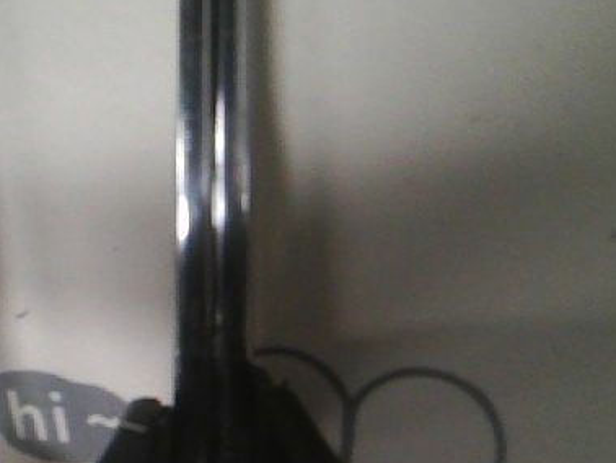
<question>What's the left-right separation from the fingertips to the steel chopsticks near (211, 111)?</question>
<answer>0.002 m to the left</answer>
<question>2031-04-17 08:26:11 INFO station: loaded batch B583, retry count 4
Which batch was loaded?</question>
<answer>Batch B583</answer>
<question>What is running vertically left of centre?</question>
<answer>It is a pair of thin, shiny metal rods that look like steel chopsticks.</answer>
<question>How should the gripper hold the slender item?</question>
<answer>Firmly and evenly, so it doesn't slip or twist.</answer>
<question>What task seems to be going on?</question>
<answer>The gripper seems to be picking up or placing something slender on a pale printed surface.</answer>
